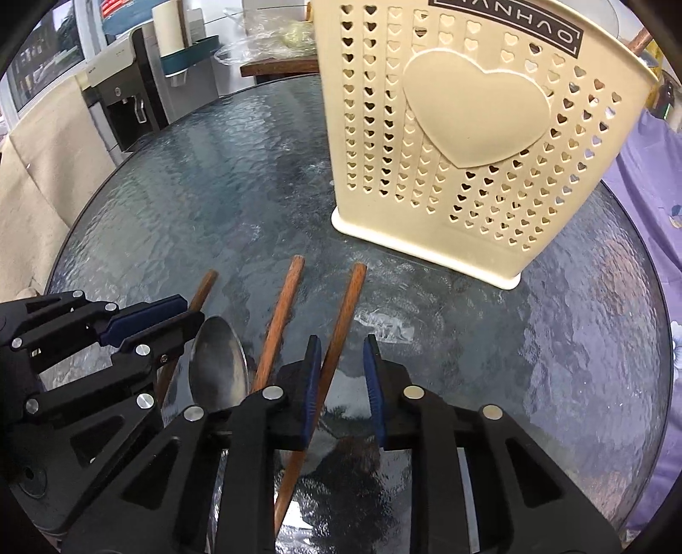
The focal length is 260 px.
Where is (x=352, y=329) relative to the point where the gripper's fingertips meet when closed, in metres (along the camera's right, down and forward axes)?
(0.005, -0.008, 0.008)

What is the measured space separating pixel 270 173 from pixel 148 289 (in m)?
0.139

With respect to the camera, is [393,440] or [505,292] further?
[505,292]

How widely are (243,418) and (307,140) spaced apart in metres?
0.253

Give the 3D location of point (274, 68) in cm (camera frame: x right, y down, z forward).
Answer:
(-17.9, -56.1, 53.2)

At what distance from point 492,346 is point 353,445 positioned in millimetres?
93

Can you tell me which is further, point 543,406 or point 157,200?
point 157,200

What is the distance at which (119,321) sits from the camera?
92 mm

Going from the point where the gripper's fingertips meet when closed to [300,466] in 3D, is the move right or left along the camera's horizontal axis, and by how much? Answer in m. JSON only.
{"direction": "left", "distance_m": 0.020}

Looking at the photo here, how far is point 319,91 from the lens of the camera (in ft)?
1.094

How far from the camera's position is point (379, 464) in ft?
0.326

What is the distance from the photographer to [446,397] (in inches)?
4.55

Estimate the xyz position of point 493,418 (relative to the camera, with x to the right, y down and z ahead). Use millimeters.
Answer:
(46, 43, 60)

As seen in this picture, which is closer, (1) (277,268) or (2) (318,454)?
(2) (318,454)

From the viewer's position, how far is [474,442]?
0.198 feet

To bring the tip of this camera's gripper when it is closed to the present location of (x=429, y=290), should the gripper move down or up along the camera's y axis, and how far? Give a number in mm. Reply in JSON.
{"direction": "up", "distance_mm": 27}

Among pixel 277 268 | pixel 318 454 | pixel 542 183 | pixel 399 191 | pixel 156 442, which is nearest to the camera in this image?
pixel 156 442

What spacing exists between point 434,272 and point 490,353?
6.0cm

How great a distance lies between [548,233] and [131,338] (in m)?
0.205

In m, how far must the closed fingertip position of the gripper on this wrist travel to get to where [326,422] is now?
0.039

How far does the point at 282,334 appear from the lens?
136mm

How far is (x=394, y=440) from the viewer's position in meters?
0.064

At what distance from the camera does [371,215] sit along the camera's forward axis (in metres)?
0.152

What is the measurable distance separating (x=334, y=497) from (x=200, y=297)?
134mm

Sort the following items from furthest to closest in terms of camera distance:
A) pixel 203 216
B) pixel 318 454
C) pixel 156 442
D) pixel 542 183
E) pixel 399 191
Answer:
pixel 203 216 > pixel 399 191 > pixel 318 454 > pixel 542 183 > pixel 156 442

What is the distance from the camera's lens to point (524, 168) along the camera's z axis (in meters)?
0.083

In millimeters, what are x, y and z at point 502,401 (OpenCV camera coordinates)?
(88, 69, 111)
